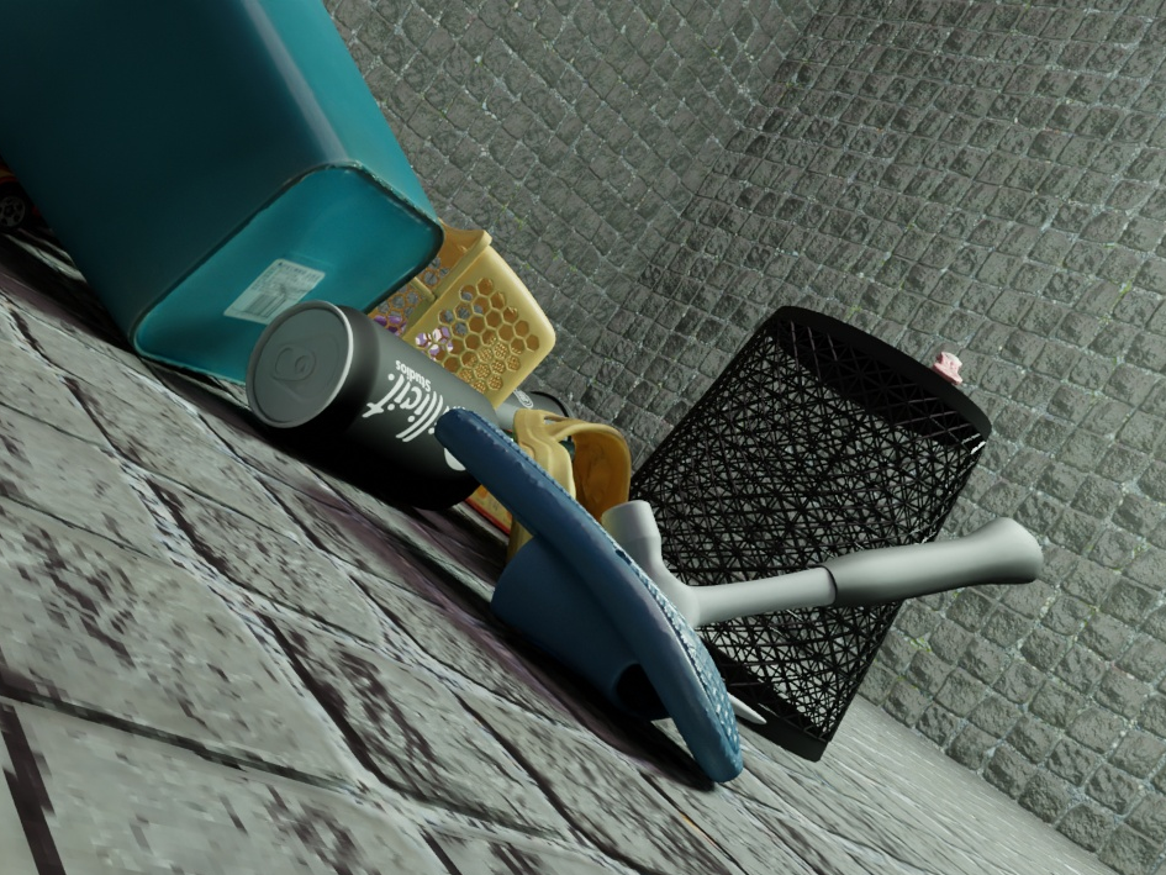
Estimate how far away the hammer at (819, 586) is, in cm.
64.9
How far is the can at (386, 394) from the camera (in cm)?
63.2
